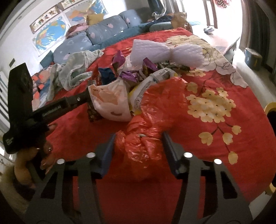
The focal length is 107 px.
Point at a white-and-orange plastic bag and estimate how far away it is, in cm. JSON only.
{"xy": [110, 101], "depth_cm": 15.5}
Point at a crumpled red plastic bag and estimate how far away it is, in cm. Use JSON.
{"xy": [146, 134], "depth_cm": 11.1}
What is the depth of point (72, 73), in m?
0.36
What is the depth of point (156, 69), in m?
0.18
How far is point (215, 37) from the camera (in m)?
0.64
